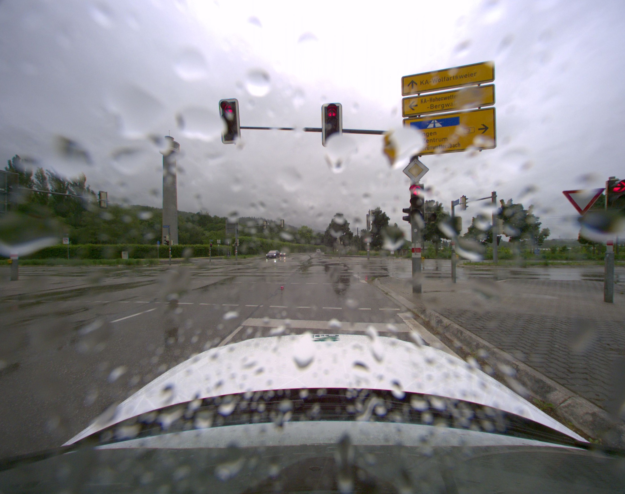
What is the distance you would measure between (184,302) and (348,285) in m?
5.59

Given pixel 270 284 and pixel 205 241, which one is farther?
pixel 205 241

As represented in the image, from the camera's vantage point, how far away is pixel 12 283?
11.8 meters

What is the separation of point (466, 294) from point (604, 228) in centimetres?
4430

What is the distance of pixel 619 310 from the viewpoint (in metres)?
5.51

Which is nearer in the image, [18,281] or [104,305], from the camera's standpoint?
[104,305]

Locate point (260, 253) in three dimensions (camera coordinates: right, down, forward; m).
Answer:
(-12.94, 1.89, 53.54)

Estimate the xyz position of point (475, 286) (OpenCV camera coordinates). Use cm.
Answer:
(579, 149, 855)

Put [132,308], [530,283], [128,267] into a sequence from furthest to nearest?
[128,267], [530,283], [132,308]

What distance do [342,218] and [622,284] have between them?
4566 cm

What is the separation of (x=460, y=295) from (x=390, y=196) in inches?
146

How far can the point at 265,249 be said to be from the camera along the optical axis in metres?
55.7

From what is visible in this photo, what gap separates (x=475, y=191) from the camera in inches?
286

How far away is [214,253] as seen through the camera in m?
53.4

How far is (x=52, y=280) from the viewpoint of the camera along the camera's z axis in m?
12.6

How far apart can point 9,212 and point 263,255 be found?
3720 cm

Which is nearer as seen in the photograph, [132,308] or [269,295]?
[132,308]

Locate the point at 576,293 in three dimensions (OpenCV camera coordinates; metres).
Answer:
(7.97, 1.44, 7.19)

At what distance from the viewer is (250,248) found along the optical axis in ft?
164

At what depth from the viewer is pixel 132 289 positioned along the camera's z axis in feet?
30.4

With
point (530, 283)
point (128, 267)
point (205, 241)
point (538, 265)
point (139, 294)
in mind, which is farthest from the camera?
point (205, 241)

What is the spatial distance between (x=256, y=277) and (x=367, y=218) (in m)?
22.5

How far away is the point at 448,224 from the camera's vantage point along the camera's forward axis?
3856 cm
